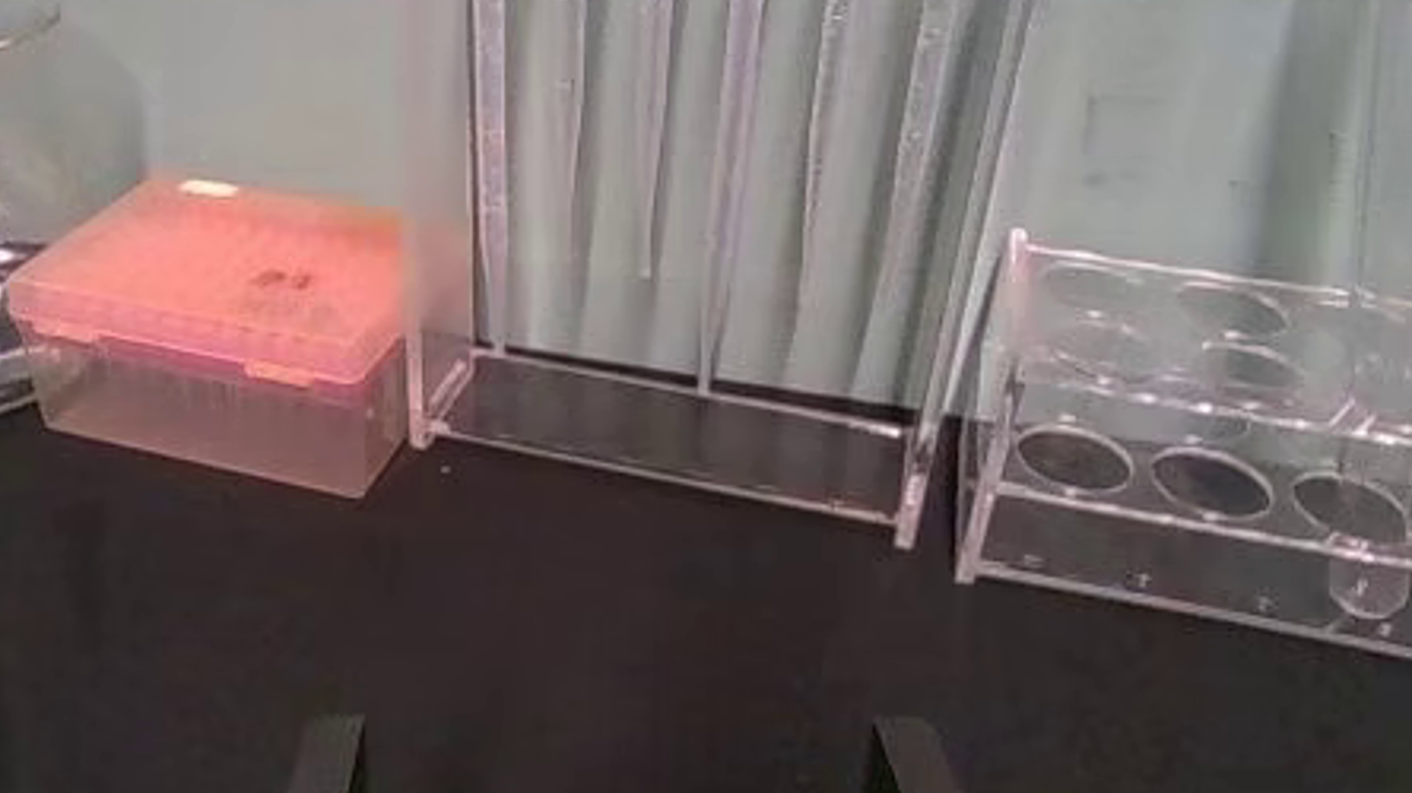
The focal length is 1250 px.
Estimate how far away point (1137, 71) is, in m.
0.339
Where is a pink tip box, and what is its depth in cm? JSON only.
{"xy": [217, 325], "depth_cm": 35.5}
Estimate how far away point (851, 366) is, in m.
0.407
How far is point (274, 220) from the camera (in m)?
0.403
